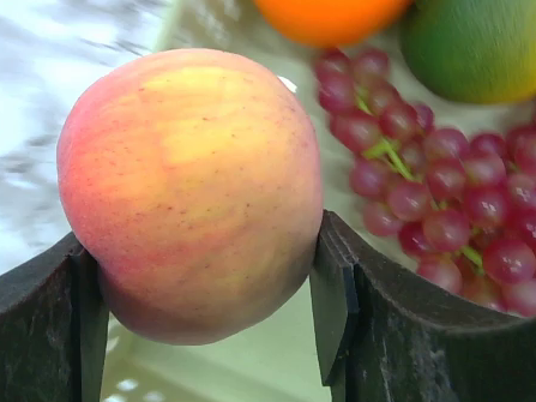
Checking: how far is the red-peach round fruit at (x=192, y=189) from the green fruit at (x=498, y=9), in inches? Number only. 5.4
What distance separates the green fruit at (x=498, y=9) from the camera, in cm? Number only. 16.6
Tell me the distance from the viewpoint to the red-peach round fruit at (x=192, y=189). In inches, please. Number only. 3.8
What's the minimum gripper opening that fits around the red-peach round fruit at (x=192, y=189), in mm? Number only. 58
